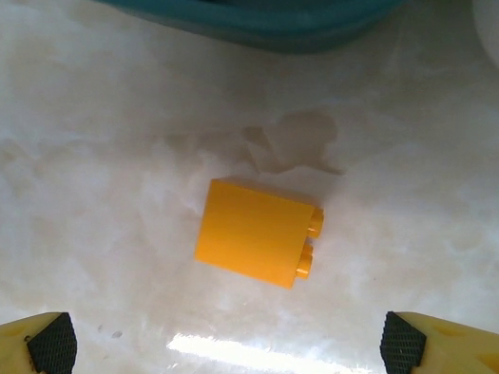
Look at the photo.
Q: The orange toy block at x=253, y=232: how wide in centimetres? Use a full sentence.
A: To fit around the orange toy block at x=253, y=232, the fingers should spread 4.2 centimetres.
